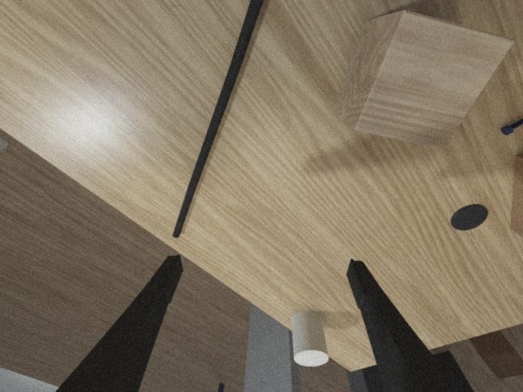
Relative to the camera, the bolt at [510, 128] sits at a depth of 13.9 cm.
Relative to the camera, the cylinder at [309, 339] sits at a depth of 23.1 cm.
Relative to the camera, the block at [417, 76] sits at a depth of 9.3 cm.
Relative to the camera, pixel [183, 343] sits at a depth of 225.1 cm.
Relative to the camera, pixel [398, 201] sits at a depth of 17.5 cm.
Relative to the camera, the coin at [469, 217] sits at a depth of 17.8 cm.
